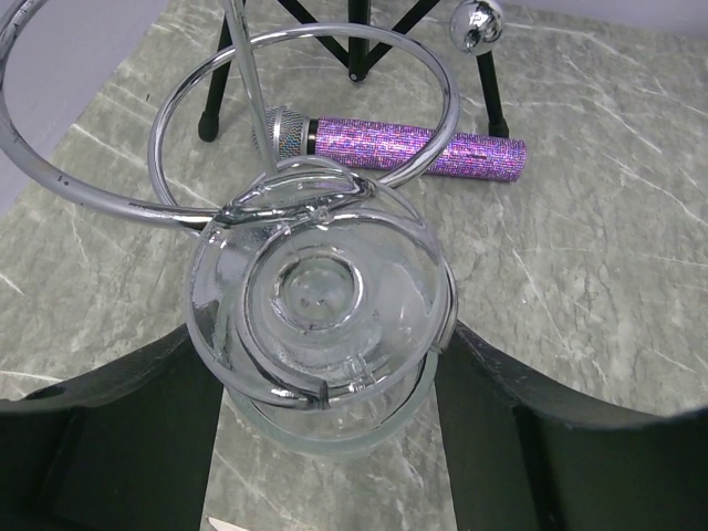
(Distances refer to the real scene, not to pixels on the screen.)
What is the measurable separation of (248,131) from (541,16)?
377mm

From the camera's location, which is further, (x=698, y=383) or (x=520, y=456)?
(x=698, y=383)

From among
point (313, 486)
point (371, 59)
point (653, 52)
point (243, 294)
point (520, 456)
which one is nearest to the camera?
point (520, 456)

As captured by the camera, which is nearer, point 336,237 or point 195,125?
point 336,237

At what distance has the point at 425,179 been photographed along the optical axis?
0.40 meters

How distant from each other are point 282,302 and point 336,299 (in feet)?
0.04

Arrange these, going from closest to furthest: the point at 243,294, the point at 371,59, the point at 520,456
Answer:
the point at 520,456 → the point at 243,294 → the point at 371,59

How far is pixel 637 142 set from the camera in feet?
1.39

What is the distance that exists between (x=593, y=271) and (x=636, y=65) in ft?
0.91

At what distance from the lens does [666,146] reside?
1.383 feet

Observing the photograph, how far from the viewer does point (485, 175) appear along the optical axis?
1.262ft

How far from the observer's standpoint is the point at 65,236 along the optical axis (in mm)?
370

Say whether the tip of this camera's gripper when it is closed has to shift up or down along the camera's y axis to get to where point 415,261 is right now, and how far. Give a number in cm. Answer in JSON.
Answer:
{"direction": "up", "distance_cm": 1.9}

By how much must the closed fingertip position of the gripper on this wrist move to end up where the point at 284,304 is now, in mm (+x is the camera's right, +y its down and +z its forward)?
(-9, -9, -52)

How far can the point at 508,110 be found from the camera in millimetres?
441

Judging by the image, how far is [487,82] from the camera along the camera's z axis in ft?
1.21

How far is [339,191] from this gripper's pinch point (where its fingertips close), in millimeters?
55

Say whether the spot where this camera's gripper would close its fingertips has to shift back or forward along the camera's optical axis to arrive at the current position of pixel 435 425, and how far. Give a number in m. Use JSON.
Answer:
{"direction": "forward", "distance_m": 0.157}

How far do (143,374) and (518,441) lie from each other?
0.237 ft

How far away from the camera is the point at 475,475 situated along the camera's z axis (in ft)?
0.30

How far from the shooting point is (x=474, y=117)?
0.44m

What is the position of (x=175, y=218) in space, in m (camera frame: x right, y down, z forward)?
(-0.042, -0.012, 0.103)

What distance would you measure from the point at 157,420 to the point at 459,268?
30.4cm

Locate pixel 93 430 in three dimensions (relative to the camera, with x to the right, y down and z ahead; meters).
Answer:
(-0.039, 0.025, 0.065)

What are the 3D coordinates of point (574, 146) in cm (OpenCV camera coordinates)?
(21.7, -11.9, 42.1)

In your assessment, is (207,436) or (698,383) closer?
(207,436)

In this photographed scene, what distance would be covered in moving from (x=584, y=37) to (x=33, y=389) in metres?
0.64
